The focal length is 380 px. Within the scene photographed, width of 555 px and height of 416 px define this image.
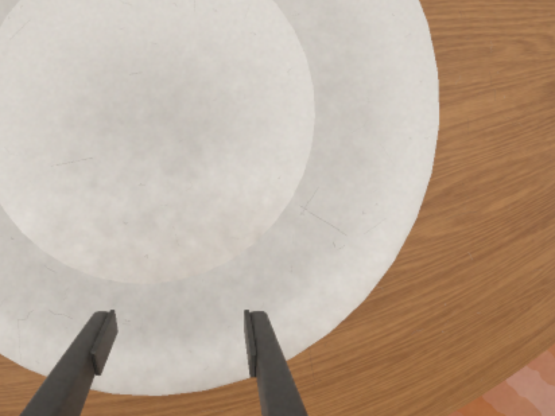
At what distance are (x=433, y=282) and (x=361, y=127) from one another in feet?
0.374

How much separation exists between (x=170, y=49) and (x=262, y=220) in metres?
0.085

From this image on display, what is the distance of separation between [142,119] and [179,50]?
0.106ft

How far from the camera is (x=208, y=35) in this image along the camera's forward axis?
5.60 inches

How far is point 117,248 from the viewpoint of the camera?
0.518ft

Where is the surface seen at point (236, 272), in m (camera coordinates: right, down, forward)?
(-0.019, 0.030, 0.175)

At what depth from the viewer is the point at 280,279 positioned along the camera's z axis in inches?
6.96

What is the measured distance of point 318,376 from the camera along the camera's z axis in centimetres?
21.8

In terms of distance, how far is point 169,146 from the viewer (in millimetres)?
151

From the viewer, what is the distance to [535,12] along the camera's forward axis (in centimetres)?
18.9

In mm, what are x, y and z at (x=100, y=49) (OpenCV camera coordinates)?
(-70, -64, 132)

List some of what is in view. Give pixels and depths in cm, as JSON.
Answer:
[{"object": "plate", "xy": [151, 104], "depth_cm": 14.4}]

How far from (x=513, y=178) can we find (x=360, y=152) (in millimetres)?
128

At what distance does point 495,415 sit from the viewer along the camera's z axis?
18.08 inches

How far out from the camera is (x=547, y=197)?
9.22 inches
